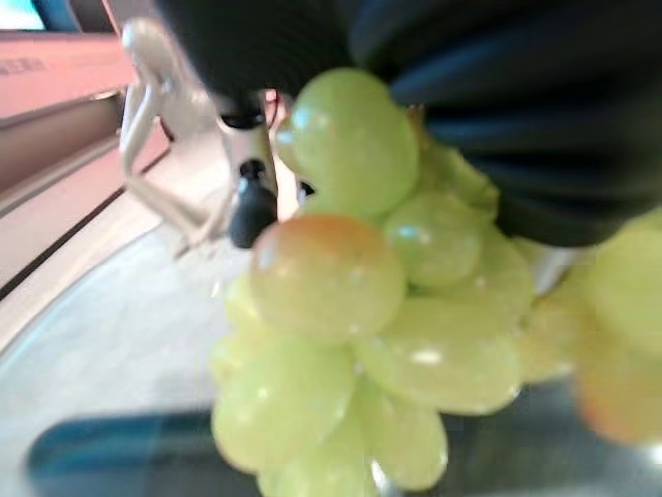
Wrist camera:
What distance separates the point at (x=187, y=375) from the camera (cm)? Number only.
21.4
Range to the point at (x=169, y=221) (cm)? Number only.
34.4
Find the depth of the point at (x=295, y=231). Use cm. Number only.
6.3
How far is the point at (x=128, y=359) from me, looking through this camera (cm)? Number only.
23.5
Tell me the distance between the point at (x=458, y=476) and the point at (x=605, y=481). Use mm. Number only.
57
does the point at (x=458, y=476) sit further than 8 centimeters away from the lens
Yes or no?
Yes.
